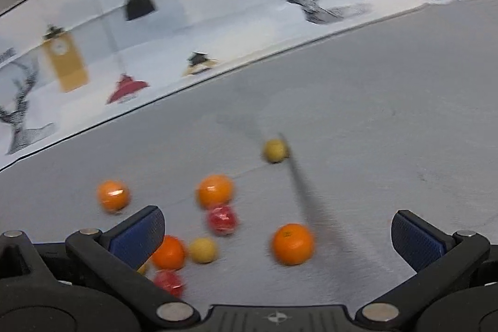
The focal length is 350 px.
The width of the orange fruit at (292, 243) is 4.1 centimeters.
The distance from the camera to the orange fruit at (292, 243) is 29.5 centimeters.
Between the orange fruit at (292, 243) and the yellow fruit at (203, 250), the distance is 8.7 centimeters.
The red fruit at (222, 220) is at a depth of 33.0 centimeters.
